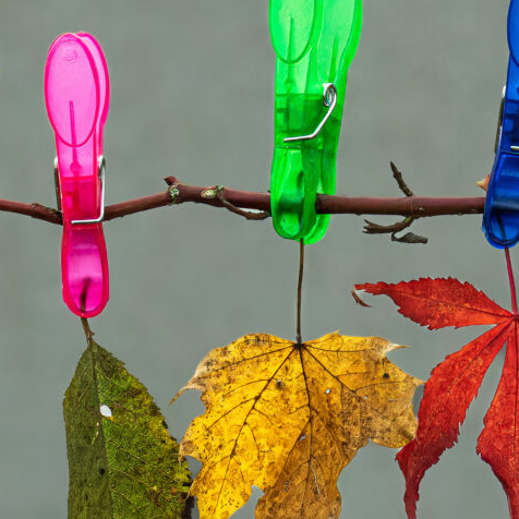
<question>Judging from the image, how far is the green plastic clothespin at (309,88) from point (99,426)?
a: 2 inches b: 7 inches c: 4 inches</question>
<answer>c: 4 inches</answer>
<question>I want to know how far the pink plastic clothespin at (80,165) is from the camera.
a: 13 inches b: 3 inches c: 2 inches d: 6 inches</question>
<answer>a: 13 inches</answer>
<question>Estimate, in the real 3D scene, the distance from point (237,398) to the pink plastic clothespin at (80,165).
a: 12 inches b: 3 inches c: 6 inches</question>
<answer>b: 3 inches</answer>
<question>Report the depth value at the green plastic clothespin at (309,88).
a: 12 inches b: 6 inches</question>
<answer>a: 12 inches</answer>
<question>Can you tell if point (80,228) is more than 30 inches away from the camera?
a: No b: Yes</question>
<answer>a: No</answer>
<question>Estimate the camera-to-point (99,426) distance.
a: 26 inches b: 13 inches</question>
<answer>b: 13 inches</answer>
